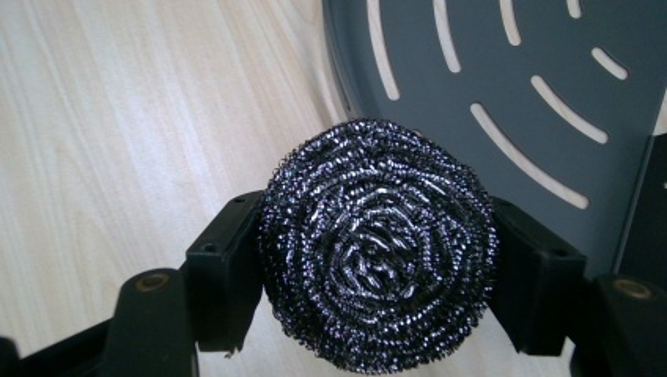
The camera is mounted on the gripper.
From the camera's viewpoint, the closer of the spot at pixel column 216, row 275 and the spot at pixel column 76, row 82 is the spot at pixel column 216, row 275.
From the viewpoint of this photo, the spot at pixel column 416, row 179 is 7.4 centimetres away.
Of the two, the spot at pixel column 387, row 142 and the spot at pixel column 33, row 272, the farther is the spot at pixel column 33, row 272.
